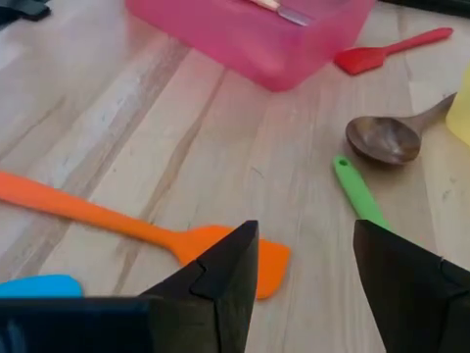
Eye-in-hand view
Question: Project the centers of the green spatula at x=357, y=191 and the orange spatula at x=107, y=221 onto the image's horizontal axis. Which end of the resulting interval, left or right, comes from the green spatula at x=357, y=191?
Answer: right

Question: Horizontally speaking, is the orange spatula at x=107, y=221 between the green spatula at x=357, y=191 and the left edge of the image?
Answer: yes

Question: Measuring distance in pixels from the image's bottom edge, which of the green spatula at x=357, y=191 or the wooden spoon at x=385, y=137 is farther?
Answer: the wooden spoon

